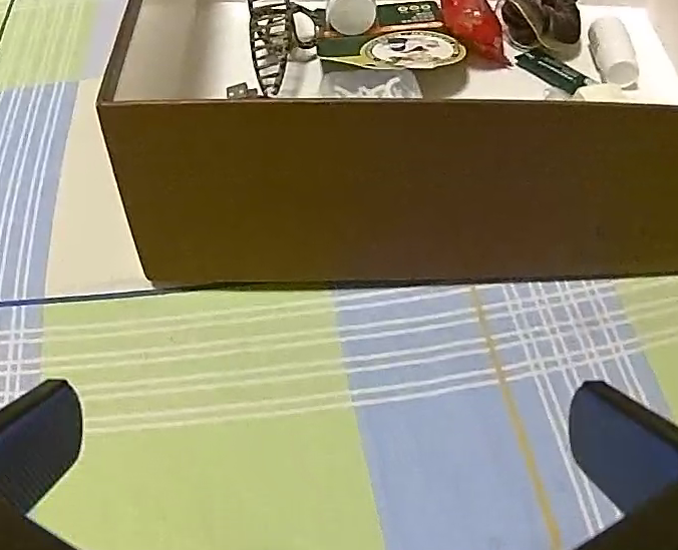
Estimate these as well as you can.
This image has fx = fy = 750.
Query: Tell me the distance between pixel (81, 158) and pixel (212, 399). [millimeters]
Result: approximately 177 millimeters
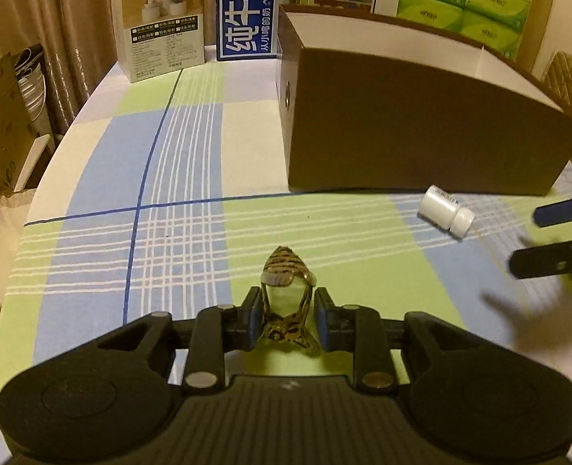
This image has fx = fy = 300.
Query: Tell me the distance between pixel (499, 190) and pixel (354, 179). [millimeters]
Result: approximately 176 millimeters
